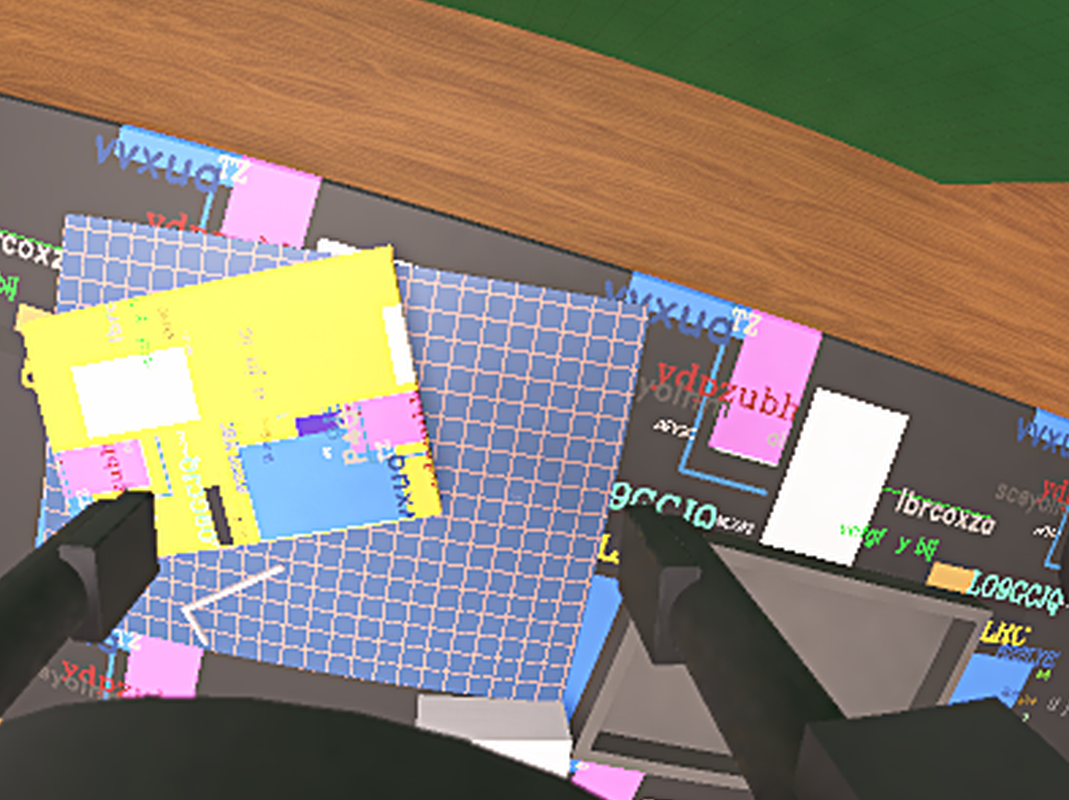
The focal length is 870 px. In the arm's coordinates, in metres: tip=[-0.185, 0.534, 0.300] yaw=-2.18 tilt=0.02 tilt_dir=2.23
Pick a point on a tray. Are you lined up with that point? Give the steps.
Tray: at (820, 627)
Spot straight below the gripper: (423, 345)
Gap right in the picture ≈ 0.211 m
Gap up in the picture ≈ -0.147 m
Picture right, in the arm's axes = (cos(yaw), sin(yaw)) = (cos(-2.18), sin(-2.18)) = (-0.572, -0.820)
Picture up, in the arm's axes = (-sin(yaw), cos(yaw)) = (0.820, -0.572)
Move = gap right · picture right + gap up · picture up = 0.211 · (-0.572, -0.820) + (-0.147) · (0.820, -0.572) = (-0.241, -0.089) m
Goal = tip + move = (-0.185, 0.534) + (-0.241, -0.089) = (-0.426, 0.445) m
Length of the move = √((-0.241)² + (-0.089)²) = 0.257 m
Lined up (within 0.02 m)? 0.257 ≥ 0.02, so no
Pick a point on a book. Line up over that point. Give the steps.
Book: at (242, 405)
Spot straight below the gripper: (423, 345)
Gap right in the picture ≈ -0.080 m
Gap up in the picture ≈ -0.025 m
Picture right, in the arm's axes = (cos(yaw), sin(yaw)) = (cos(-2.18), sin(-2.18)) = (-0.572, -0.820)
Picture up, in the arm's axes = (-sin(yaw), cos(yaw)) = (0.820, -0.572)
Move = gap right · picture right + gap up · picture up = -0.080 · (-0.572, -0.820) + (-0.025) · (0.820, -0.572) = (0.025, 0.080) m
Goal = tip + move = (-0.185, 0.534) + (0.025, 0.080) = (-0.160, 0.614) m
Length of the move = √(0.025² + 0.080²) = 0.084 m
Already lined up (within 0.02 m)? 0.084 ≥ 0.02, so no
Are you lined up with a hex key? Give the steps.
Hex key: at (221, 595)
Spot straight below the gripper: (423, 345)
Gap right in the picture ≈ -0.099 m
Gap up in the picture ≈ -0.126 m
Picture right, in the arm's axes = (cos(yaw), sin(yaw)) = (cos(-2.18), sin(-2.18)) = (-0.572, -0.820)
Picture up, in the arm's axes = (-sin(yaw), cos(yaw)) = (0.820, -0.572)
Move = gap right · picture right + gap up · picture up = -0.099 · (-0.572, -0.820) + (-0.126) · (0.820, -0.572) = (-0.047, 0.153) m
Goal = tip + move = (-0.185, 0.534) + (-0.047, 0.153) = (-0.232, 0.687) m
Length of the move = √((-0.047)² + 0.153²) = 0.160 m
Lined up (within 0.02 m)? 0.160 ≥ 0.02, so no
